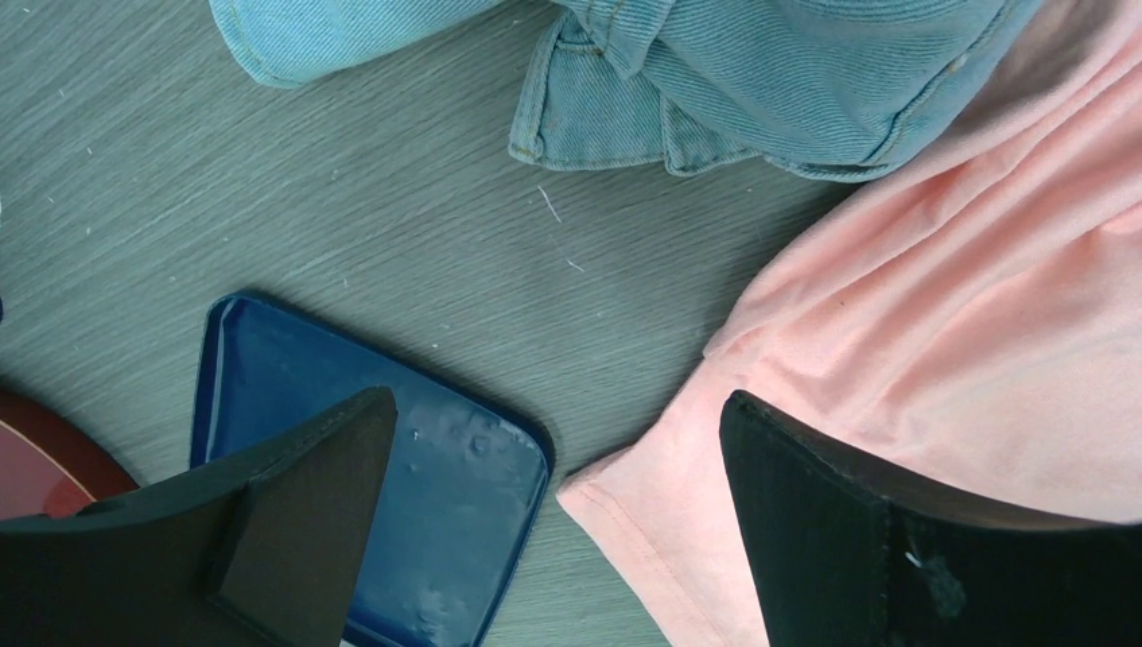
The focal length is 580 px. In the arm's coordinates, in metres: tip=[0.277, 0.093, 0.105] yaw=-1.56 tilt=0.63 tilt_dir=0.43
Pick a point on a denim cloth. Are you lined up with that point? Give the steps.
Denim cloth: at (703, 57)
Going straight down, the gripper lands at: (623, 307)
Offset right in the image ≈ 0.030 m
Offset up in the image ≈ 0.084 m
Image right, in the arm's axes = (cos(yaw), sin(yaw)) = (cos(-1.56), sin(-1.56)) = (0.011, -1.000)
Image up, in the arm's axes = (-sin(yaw), cos(yaw)) = (1.000, 0.011)
Move = offset right × image right + offset up × image up = 0.030 × (0.011, -1.000) + 0.084 × (1.000, 0.011) = (0.084, -0.029) m
New position = tip + move = (0.277, 0.093) + (0.084, -0.029) = (0.361, 0.064) m
Length of the move = √(0.084² + (-0.029)²) = 0.089 m
Lined up (within 0.02 m)? 0.089 ≥ 0.02, so no
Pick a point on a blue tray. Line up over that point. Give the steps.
Blue tray: at (283, 367)
Going straight down, the gripper lands at: (623, 307)
Offset right in the image ≈ -0.171 m
Offset up in the image ≈ -0.043 m
Image right, in the arm's axes = (cos(yaw), sin(yaw)) = (cos(-1.56), sin(-1.56)) = (0.011, -1.000)
Image up, in the arm's axes = (-sin(yaw), cos(yaw)) = (1.000, 0.011)
Move = offset right × image right + offset up × image up = -0.171 × (0.011, -1.000) + (-0.043) × (1.000, 0.011) = (-0.045, 0.171) m
New position = tip + move = (0.277, 0.093) + (-0.045, 0.171) = (0.232, 0.264) m
Length of the move = √((-0.045)² + 0.171²) = 0.177 m
Lined up to begin with (within 0.02 m)? 0.177 ≥ 0.02, so no
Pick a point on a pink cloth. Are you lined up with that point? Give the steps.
Pink cloth: at (933, 329)
Going straight down, the gripper lands at: (623, 307)
Offset right in the image ≈ 0.110 m
Offset up in the image ≈ 0.004 m
Image right, in the arm's axes = (cos(yaw), sin(yaw)) = (cos(-1.56), sin(-1.56)) = (0.011, -1.000)
Image up, in the arm's axes = (-sin(yaw), cos(yaw)) = (1.000, 0.011)
Move = offset right × image right + offset up × image up = 0.110 × (0.011, -1.000) + 0.004 × (1.000, 0.011) = (0.005, -0.110) m
New position = tip + move = (0.277, 0.093) + (0.005, -0.110) = (0.282, -0.017) m
Length of the move = √(0.005² + (-0.110)²) = 0.110 m
Lined up (within 0.02 m)? 0.110 ≥ 0.02, so no
